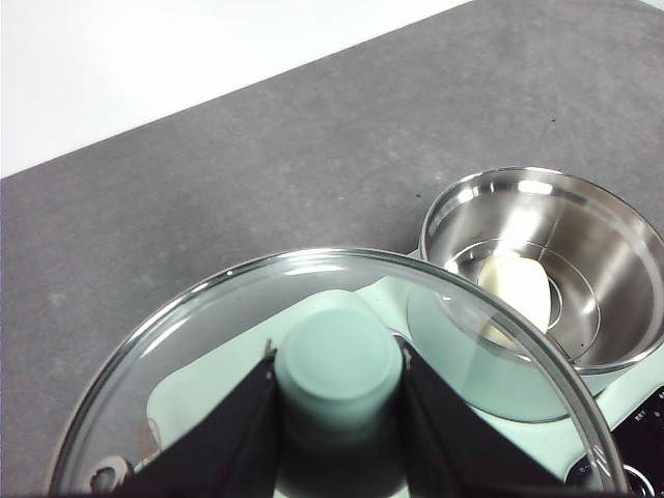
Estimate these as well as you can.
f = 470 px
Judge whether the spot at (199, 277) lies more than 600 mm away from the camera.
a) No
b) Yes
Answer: a
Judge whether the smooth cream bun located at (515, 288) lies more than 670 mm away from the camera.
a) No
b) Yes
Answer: a
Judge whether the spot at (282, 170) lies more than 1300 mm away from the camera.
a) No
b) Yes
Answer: a
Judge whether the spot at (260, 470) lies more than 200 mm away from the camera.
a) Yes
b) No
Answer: b
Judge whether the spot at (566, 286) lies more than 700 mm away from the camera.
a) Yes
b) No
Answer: b
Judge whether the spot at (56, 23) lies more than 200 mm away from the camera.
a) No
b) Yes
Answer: b
